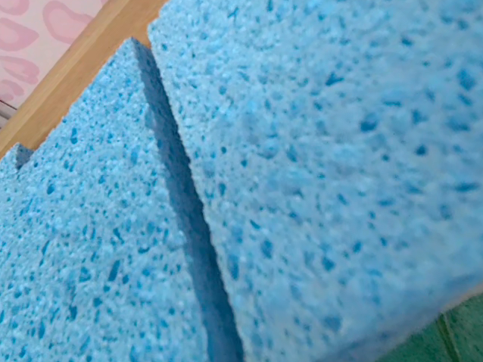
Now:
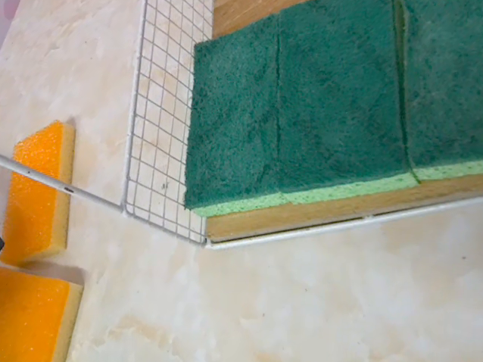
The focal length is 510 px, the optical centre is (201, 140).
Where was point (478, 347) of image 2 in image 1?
out of view
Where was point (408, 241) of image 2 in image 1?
out of view
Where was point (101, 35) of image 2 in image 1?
hidden
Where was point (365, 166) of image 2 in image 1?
out of view
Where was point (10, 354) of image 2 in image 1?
out of view
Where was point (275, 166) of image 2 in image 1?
out of view
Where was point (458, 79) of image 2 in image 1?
out of view
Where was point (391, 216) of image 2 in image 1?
out of view
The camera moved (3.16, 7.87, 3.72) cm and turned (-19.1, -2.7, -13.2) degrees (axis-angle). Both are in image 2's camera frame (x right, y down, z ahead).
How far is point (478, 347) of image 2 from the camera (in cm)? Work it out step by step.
In image 1: out of view, so can't triangulate
Estimated depth ≈ 22.7 cm
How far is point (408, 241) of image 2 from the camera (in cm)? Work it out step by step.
In image 1: out of view, so can't triangulate
Estimated depth ≈ 26.1 cm
